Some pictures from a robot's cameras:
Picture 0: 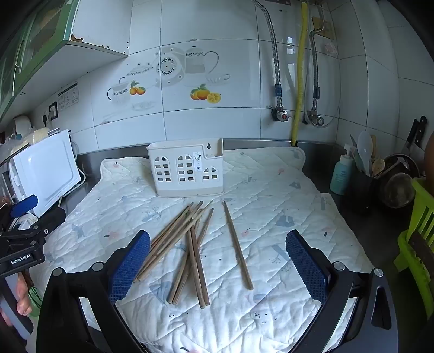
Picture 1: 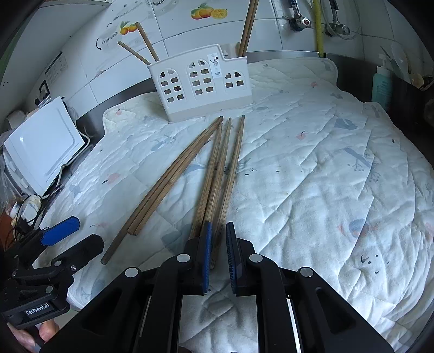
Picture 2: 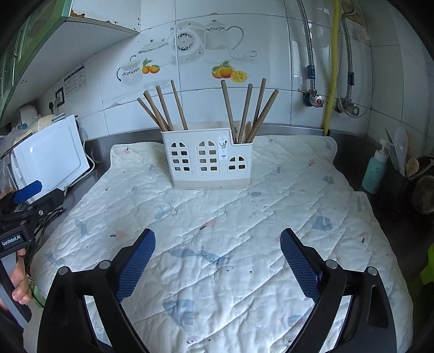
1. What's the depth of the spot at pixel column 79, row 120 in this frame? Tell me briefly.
51.4 cm, roughly.
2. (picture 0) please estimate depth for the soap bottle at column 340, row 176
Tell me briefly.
Roughly 40.9 cm.
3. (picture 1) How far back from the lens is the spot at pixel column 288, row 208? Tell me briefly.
Looks like 13.1 cm.
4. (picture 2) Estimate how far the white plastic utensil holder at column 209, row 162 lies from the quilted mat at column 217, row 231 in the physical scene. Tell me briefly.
About 14.8 cm apart.
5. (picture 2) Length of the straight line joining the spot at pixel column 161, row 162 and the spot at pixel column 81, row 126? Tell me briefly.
Somewhere around 45.7 cm.
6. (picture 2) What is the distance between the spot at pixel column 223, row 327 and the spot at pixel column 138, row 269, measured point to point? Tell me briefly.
Straight line: 14.6 cm.
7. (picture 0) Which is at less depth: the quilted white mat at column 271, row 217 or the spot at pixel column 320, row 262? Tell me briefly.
It looks like the spot at pixel column 320, row 262 is nearer.
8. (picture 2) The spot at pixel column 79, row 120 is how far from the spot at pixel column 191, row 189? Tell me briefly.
Looks like 63.4 cm.
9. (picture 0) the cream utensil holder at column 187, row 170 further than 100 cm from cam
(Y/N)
N
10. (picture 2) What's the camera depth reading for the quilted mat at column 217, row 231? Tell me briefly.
Looks like 28.1 cm.
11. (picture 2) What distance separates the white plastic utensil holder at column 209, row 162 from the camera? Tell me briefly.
About 35.6 cm from the camera.
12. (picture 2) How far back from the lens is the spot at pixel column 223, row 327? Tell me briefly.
About 14.4 cm from the camera.
